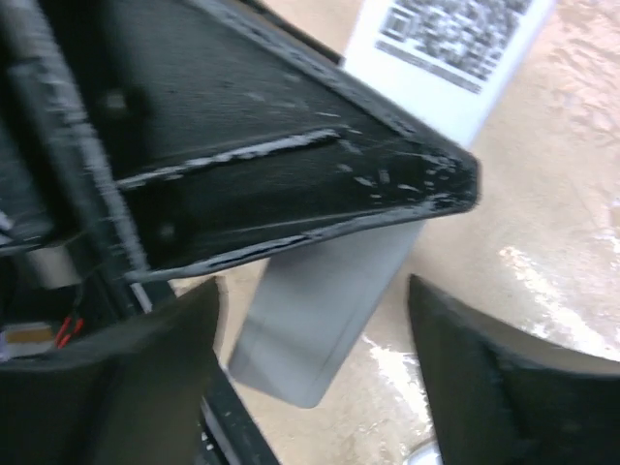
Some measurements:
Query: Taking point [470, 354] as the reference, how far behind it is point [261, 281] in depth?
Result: 2.5 centimetres
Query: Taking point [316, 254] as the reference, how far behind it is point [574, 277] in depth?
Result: 10.9 centimetres
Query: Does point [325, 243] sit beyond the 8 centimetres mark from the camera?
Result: Yes
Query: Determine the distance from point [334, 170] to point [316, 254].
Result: 2.8 centimetres
